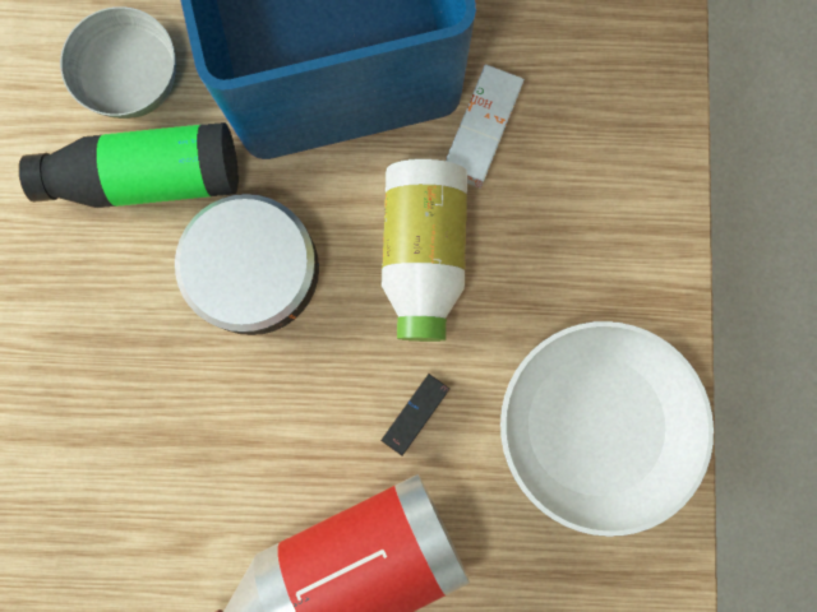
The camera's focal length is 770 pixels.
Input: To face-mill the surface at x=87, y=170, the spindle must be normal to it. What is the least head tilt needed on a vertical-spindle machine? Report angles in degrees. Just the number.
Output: 15
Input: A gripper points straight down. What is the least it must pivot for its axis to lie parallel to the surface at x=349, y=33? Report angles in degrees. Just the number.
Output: 90
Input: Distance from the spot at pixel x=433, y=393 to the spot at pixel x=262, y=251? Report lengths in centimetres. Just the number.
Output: 13.6
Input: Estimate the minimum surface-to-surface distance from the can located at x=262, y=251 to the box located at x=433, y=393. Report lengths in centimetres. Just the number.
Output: 8.8
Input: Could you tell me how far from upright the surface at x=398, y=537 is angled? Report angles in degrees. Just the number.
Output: 71
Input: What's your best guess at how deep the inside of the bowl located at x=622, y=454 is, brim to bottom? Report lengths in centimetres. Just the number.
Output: 2.5
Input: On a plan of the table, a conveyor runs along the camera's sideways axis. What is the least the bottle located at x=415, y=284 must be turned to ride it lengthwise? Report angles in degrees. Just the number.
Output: 88
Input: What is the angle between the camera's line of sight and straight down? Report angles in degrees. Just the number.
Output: 7
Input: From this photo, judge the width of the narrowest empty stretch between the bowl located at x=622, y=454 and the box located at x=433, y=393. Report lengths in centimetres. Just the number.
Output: 3.4
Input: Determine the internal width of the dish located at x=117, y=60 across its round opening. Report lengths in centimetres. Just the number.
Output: 7.1
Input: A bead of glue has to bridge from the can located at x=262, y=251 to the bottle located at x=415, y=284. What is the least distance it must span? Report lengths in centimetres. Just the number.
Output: 4.1
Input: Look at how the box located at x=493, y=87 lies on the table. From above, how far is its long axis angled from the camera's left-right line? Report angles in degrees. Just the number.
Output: 68
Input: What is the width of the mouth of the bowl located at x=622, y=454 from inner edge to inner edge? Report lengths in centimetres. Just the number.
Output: 12.0
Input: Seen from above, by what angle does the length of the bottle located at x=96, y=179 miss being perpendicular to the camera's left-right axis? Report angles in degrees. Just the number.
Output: 84
